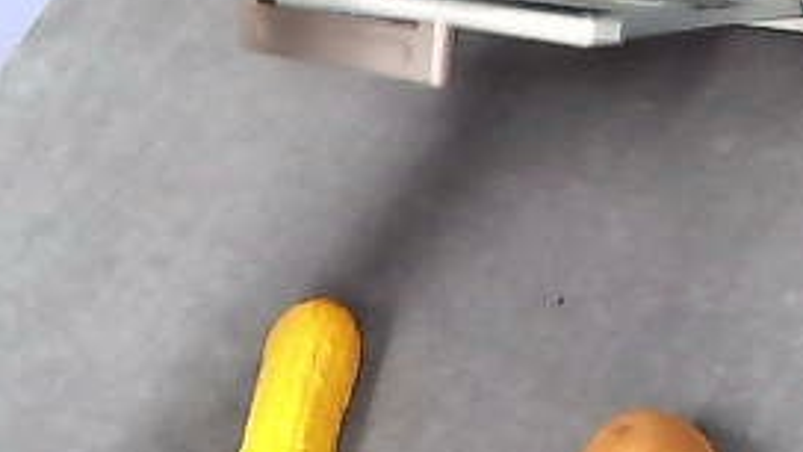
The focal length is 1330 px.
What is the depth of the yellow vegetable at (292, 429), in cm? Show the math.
Real size ≈ 4.4 cm
Endpoints: (249, 419), (338, 441)
Size in the image = √((338 − 249)² + (441 − 419)²) = 92 px
Depth = focal length × real size ÷ size in the image = 1330 × 4.4 ÷ 92 = 63.6 cm
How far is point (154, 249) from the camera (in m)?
0.794
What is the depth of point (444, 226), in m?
0.687
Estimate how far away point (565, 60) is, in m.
0.700
